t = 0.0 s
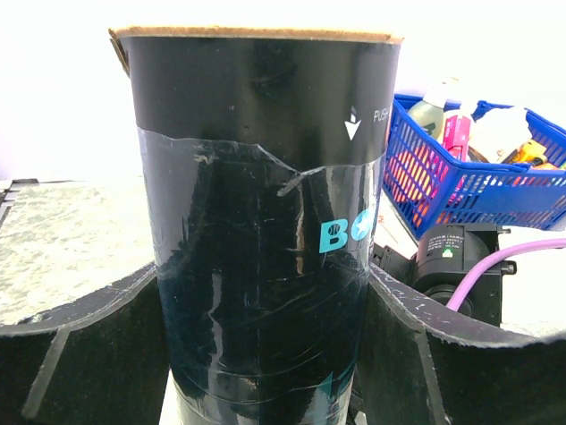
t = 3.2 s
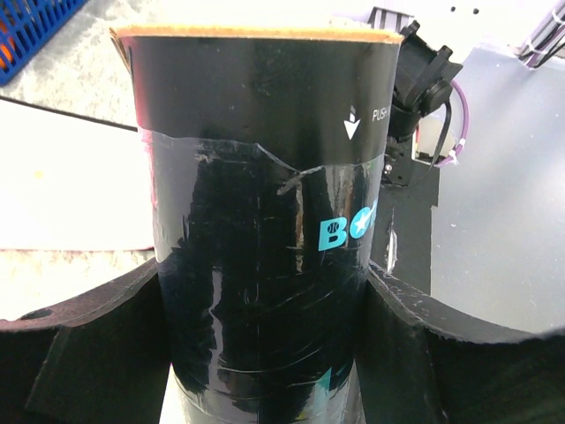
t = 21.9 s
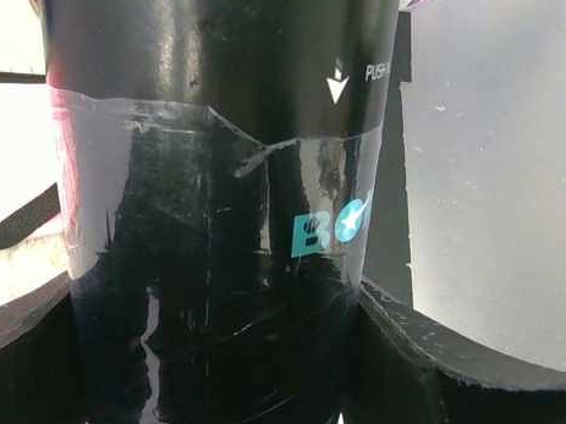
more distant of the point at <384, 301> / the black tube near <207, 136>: The point at <384, 301>.
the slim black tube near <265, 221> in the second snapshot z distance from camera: 7.4 cm.
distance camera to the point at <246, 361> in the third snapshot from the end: 9.0 cm.
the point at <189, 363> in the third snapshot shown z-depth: 8.3 cm.
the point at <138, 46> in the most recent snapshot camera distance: 6.3 cm.
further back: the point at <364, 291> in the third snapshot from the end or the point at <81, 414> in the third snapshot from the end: The point at <364, 291> in the third snapshot from the end.
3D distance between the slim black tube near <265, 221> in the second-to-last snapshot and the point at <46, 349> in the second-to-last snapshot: 4.6 cm.
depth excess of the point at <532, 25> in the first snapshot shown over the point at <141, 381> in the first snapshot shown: 62.6 cm.
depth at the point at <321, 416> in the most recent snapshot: 10.4 cm.
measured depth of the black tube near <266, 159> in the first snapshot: 6.7 cm.
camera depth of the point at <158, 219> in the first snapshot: 8.6 cm.
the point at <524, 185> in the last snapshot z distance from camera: 37.6 cm.
